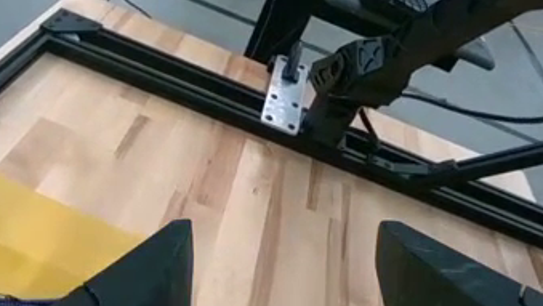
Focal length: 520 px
What's the camera depth reading for the spot at (335, 112)?
roughly 64.0 cm
Please determine whether the spot at (223, 298) is closer to the camera than the spot at (335, 4).
yep
Seen from the camera, which is farther off, the spot at (266, 252) or the spot at (128, 42)?
the spot at (128, 42)
Depth to the spot at (250, 279), please.
roughly 49.3 cm
Measure the straight-line distance from the spot at (266, 252) to the spot at (128, 42).
roughly 35.5 cm
Range to the spot at (233, 213)?
roughly 55.1 cm
How far does the spot at (223, 298) sit from the spot at (250, 279)?
roughly 3.8 cm
